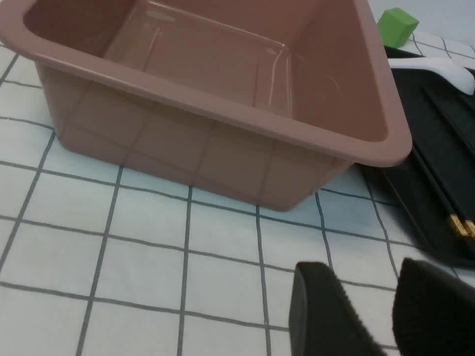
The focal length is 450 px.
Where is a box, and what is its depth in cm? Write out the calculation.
Location: (193, 148)
Edges: (48, 105), (401, 105)
Size in the image = 401 - 48 = 353 px
Actual size ≈ 21.2 cm
Depth = focal length * actual size / size in the image = 450 * 21.2 / 353 = 27.0 cm
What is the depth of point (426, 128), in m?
0.436
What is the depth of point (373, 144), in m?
0.238
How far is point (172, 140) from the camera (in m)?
0.260
